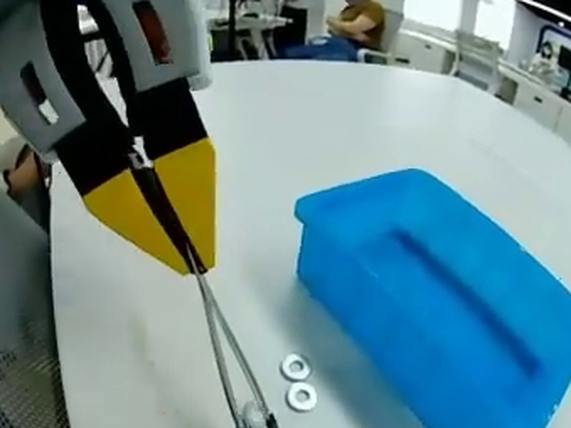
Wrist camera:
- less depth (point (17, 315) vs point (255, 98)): point (17, 315)
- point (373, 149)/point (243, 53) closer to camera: point (373, 149)
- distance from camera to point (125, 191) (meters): 0.11
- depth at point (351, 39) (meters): 2.00
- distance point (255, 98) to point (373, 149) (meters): 0.20
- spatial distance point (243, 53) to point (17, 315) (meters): 2.39
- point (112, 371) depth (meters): 0.15
